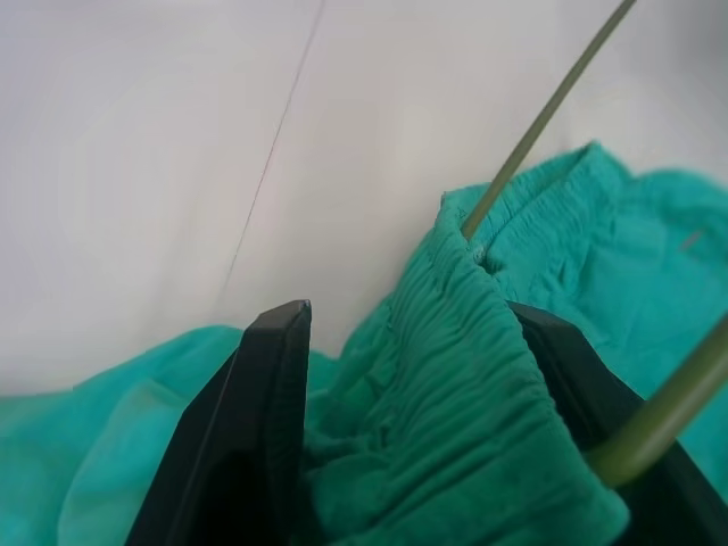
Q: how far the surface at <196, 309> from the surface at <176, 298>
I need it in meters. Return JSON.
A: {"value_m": 0.013}
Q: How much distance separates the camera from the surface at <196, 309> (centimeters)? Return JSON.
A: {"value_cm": 21.4}
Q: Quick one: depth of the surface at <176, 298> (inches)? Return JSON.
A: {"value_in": 8.6}
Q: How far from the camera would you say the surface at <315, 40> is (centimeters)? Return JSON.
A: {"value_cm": 30.5}
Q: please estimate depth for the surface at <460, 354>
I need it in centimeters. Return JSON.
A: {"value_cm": 6.9}
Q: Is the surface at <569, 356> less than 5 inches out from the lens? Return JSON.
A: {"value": true}
